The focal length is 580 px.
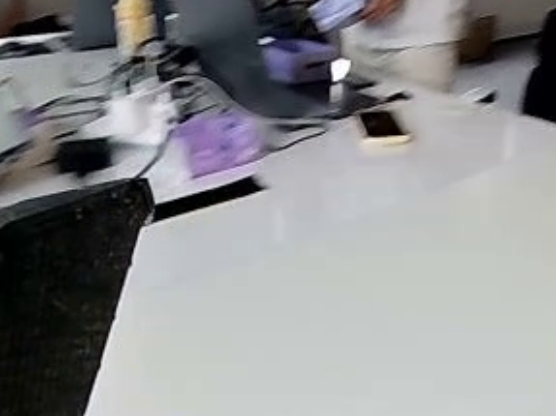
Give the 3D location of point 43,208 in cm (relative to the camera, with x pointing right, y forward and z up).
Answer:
(-2.9, 8.1, 0.0)

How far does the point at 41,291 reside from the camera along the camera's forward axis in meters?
0.077

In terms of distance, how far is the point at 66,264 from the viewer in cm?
8.2

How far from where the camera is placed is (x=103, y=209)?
0.091 m

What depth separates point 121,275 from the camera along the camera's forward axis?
97mm

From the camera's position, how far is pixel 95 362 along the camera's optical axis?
91 mm

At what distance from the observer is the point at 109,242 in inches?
3.62

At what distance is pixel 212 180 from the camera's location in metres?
0.834

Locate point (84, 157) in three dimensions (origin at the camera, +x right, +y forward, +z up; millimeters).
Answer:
(-270, 883, 74)

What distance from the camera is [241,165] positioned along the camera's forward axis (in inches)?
34.40

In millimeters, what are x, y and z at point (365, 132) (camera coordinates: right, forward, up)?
(144, 955, 125)

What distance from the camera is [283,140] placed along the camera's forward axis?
0.977m
